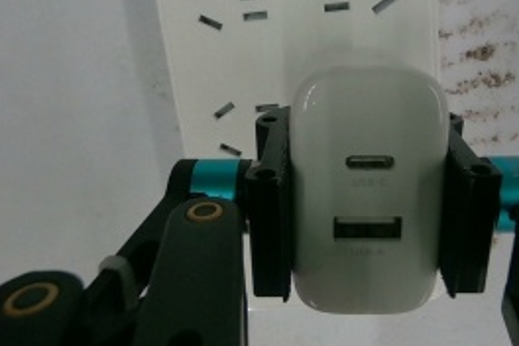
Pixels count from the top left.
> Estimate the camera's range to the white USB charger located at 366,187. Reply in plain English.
Somewhere near 9 cm.
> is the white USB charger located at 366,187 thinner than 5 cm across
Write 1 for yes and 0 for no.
1
